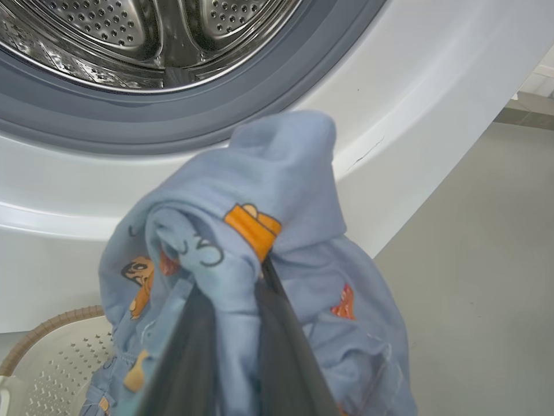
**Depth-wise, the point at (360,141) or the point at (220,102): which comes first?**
the point at (220,102)

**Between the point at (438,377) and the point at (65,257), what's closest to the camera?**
the point at (65,257)

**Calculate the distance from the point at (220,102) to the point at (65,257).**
approx. 7.4 inches

